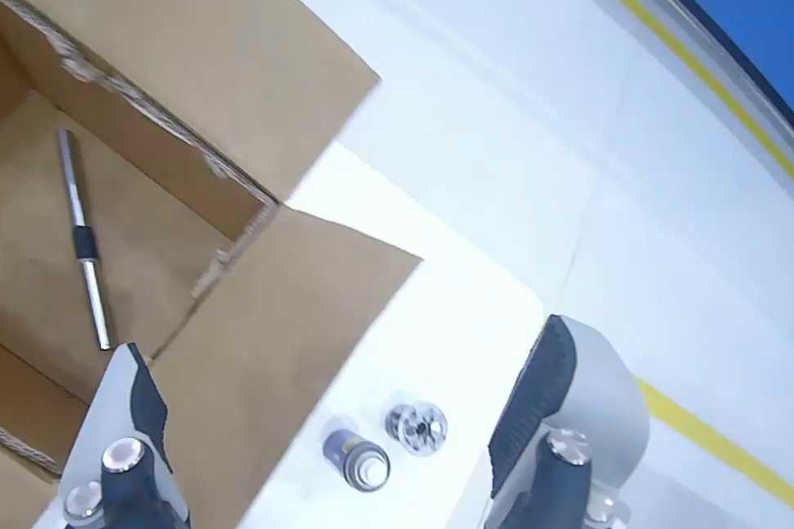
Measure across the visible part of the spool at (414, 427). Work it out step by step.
Physical span: about 5.4 cm
Endpoints: (400, 444), (434, 404)
Span in pixels = sqrt((434 - 400)^2 + (444 - 404)^2) = 52 px
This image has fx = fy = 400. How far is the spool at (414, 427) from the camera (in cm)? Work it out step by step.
Depth = focal length * physical span / span in pixels = 400 * 5.4 / 52 = 41.5 cm
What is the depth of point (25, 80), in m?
0.365
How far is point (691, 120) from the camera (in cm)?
165.1
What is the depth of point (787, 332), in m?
1.685
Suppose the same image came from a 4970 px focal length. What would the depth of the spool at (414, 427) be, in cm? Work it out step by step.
Depth = focal length * physical span / span in pixels = 4970 * 5.4 / 52 = 516.1 cm
